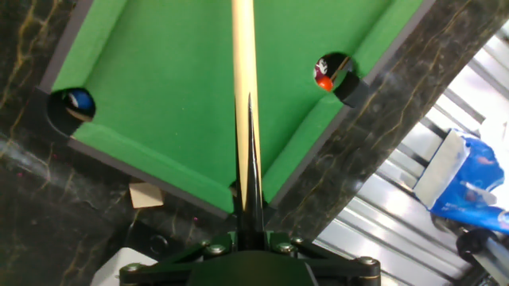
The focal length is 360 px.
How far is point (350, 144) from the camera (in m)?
0.412
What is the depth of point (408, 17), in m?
0.289
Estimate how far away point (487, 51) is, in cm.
38.7
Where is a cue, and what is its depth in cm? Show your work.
Location: (250, 233)
Edge pixels: (235, 125), (258, 124)
Size in the image = √((258 - 235)² + (125 - 124)²) = 23 px
True size ≈ 1.0 cm
Distance = focal length · true size / size in the image = 360 · 1.0 / 23 = 15.7 cm
